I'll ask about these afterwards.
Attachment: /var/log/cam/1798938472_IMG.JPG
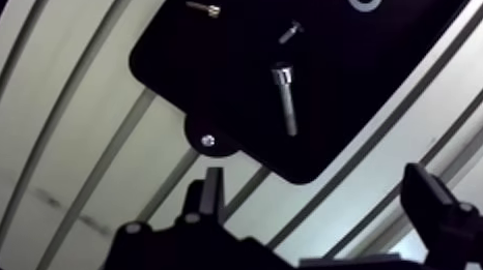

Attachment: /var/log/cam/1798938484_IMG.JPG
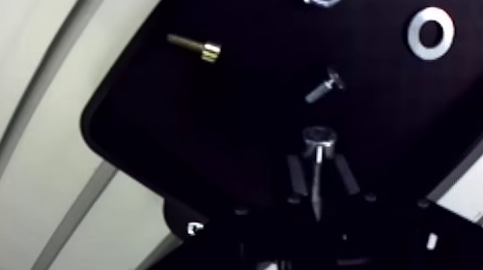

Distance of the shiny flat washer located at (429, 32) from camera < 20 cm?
yes

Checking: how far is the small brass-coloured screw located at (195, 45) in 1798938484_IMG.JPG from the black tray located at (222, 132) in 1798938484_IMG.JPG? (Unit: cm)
4.3

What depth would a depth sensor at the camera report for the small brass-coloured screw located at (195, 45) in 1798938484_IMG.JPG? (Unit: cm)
14.9

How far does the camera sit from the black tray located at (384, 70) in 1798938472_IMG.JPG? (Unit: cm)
25.5

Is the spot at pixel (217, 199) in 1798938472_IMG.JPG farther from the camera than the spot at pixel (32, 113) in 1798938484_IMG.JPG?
no

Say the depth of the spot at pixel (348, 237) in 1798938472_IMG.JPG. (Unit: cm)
32.5

